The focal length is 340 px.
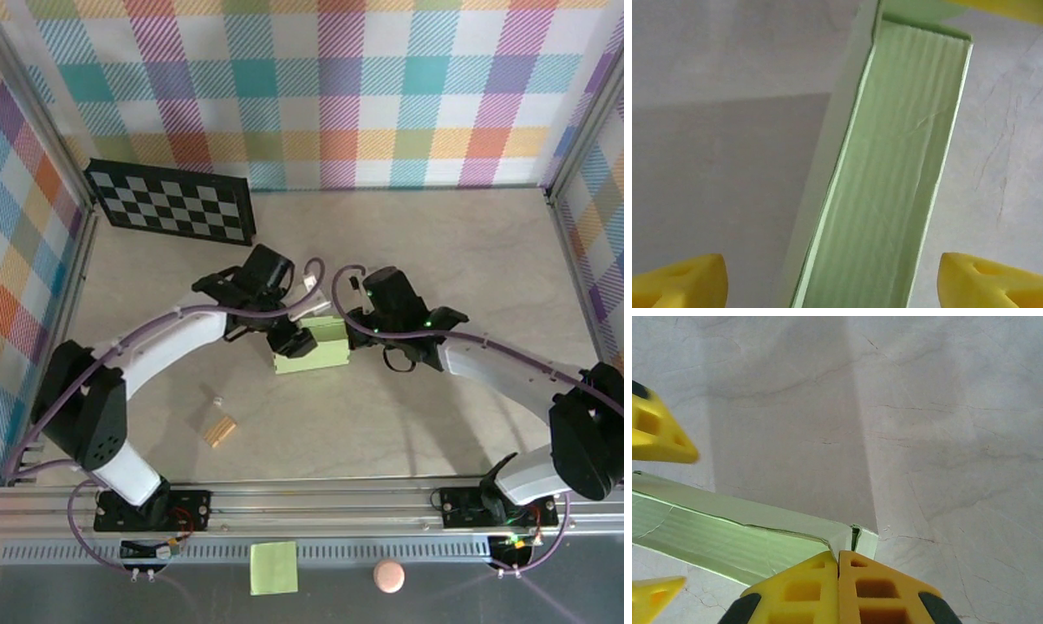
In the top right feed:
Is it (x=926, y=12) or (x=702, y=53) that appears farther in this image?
(x=702, y=53)

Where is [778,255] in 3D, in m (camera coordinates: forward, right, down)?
(0.204, -0.036, 0.061)

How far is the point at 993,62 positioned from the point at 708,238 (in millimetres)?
209

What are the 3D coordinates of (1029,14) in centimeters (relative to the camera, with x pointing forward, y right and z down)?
(7.4, 4.2, -3.0)

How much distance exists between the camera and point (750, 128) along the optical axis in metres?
0.211

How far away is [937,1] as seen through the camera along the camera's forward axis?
0.101m

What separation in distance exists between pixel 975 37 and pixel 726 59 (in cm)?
16.1

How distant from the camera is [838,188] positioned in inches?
4.30

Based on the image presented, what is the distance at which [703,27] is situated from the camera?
0.712 feet

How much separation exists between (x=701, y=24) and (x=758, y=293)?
0.173 meters

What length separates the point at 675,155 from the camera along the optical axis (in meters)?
0.209

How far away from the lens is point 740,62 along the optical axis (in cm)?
21.5

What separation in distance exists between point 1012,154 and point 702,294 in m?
0.196

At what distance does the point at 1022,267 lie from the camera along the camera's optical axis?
0.674ft

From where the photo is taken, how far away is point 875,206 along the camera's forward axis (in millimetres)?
108

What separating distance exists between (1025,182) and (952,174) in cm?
4.5

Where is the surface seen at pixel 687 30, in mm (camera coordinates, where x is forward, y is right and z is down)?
(217, -98, -81)

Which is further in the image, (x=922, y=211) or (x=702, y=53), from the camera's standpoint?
(x=702, y=53)

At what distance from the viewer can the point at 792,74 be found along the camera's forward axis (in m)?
0.215

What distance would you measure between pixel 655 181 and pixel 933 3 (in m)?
0.188
